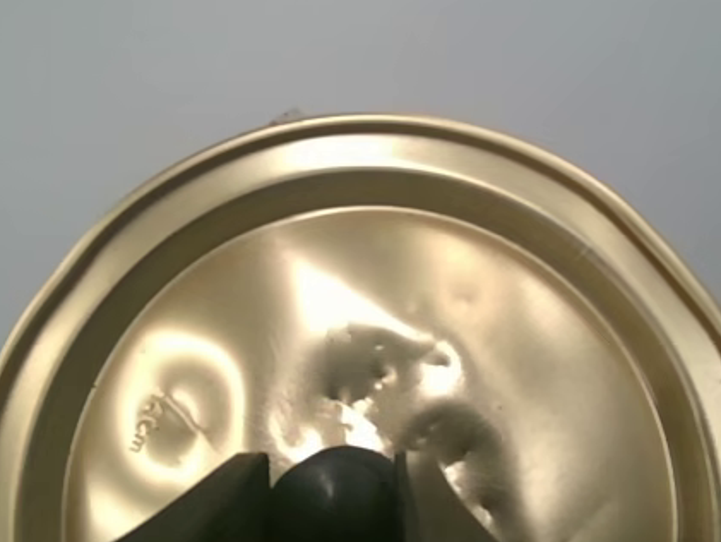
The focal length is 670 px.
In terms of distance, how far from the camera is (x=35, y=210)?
266mm

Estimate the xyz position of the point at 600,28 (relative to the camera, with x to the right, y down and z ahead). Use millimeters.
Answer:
(94, -95, 261)

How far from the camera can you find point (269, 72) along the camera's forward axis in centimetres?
26.9

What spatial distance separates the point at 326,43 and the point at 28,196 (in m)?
0.130

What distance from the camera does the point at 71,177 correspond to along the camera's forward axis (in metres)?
0.267

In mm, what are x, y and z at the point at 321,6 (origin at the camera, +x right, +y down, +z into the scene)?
(-15, -105, 272)

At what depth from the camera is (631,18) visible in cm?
26.1

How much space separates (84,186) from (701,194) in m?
0.237

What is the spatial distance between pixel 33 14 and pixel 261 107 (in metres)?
0.103

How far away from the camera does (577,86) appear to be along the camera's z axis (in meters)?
0.260

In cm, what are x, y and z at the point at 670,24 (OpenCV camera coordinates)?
(12.2, -9.7, 26.0)

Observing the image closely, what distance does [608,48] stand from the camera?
25.9cm

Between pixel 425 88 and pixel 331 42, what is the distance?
4.2 centimetres

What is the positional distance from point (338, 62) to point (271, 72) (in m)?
0.026

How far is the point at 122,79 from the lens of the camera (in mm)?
273

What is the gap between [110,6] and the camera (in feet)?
0.921

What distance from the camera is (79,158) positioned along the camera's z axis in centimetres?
26.8

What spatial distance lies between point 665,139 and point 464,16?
0.093m
